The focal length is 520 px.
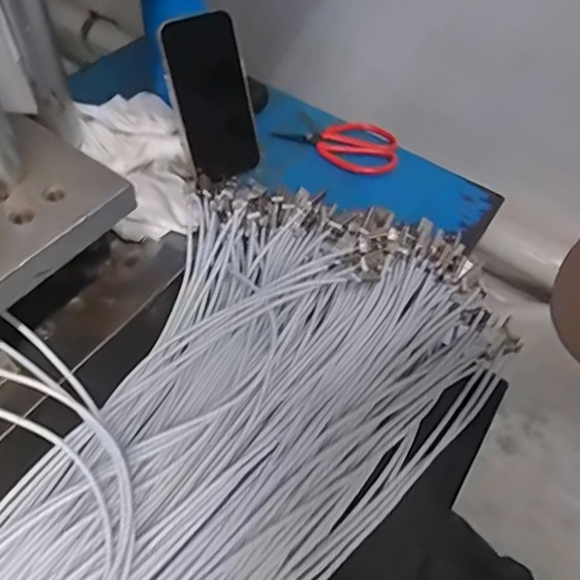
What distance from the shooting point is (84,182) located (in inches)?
12.69

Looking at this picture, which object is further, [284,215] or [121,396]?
[284,215]

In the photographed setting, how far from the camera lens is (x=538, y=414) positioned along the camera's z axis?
1.018m

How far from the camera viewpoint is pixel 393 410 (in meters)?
0.366

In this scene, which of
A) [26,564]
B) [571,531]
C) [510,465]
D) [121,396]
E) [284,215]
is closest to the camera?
[26,564]

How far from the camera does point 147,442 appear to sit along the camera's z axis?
329 millimetres

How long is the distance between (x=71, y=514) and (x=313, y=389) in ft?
0.543

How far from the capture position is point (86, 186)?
1.052 feet

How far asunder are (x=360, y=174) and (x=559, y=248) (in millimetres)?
534

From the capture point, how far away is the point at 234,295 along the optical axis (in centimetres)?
41.2

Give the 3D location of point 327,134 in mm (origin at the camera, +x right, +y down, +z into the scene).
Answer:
(39, -165, 547)

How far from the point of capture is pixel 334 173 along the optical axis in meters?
0.524

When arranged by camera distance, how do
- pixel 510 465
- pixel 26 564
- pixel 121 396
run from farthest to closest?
1. pixel 510 465
2. pixel 121 396
3. pixel 26 564

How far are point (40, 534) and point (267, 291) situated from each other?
20.6 cm

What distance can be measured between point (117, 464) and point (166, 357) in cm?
8.4

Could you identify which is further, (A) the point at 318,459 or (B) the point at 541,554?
(B) the point at 541,554

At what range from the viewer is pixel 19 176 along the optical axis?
31.6cm

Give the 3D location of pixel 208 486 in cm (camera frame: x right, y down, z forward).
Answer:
(-4.9, 11.7, 32.0)

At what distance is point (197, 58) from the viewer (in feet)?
1.556

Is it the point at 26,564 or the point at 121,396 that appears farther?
the point at 121,396

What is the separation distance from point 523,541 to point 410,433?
2.176 feet

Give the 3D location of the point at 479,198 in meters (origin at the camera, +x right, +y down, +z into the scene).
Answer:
(0.184, -0.089, 0.517)

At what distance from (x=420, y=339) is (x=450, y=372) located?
34mm
